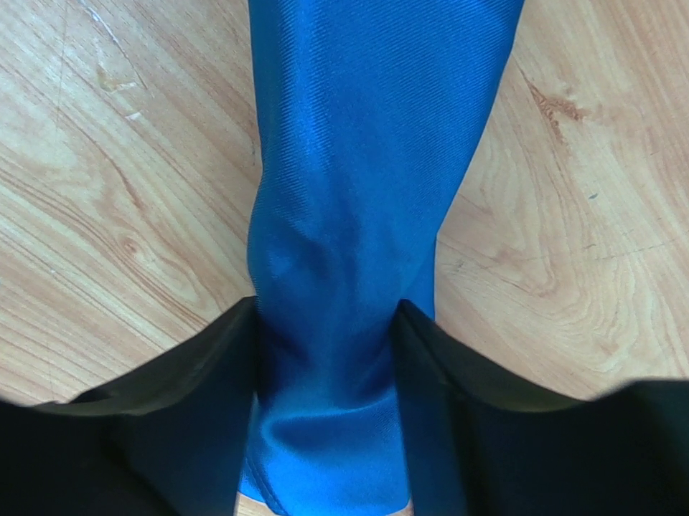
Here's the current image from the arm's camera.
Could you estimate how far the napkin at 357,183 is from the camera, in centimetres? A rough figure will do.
12
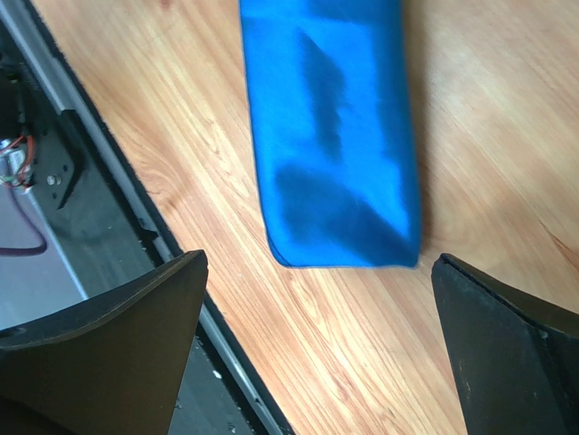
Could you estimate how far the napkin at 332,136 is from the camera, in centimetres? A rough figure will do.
16
